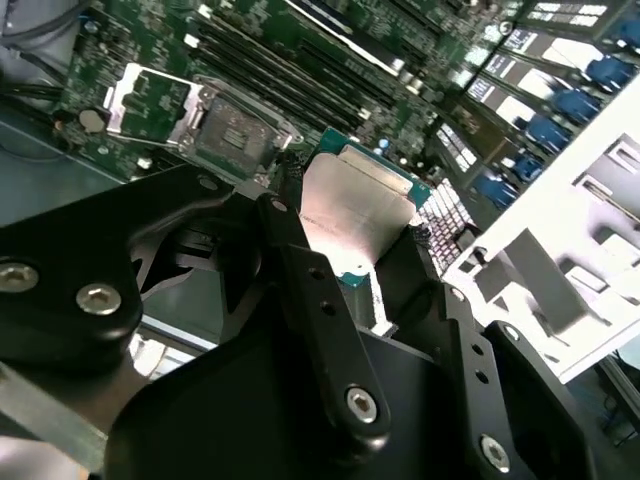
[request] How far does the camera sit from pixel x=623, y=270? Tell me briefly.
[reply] Approximately 17.0 inches.
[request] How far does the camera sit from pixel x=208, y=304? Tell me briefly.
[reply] Approximately 12.1 inches.
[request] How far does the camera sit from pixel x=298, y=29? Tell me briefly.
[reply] Approximately 12.0 inches.
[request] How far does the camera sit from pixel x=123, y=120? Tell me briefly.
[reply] Approximately 13.5 inches.
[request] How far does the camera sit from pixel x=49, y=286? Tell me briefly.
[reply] Approximately 2.4 inches.
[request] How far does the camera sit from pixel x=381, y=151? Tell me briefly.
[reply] Approximately 13.6 inches.
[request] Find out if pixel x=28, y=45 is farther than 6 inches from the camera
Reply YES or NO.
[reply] YES
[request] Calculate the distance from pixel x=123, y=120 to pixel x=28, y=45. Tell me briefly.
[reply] Just about 3.7 inches.
